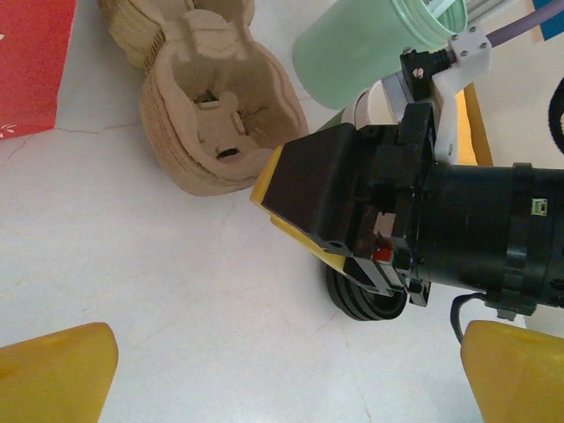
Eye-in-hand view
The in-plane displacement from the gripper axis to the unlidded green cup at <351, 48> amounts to 6.6 centimeters right and 6.9 centimeters up.
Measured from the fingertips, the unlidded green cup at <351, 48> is 33.6 centimeters away.
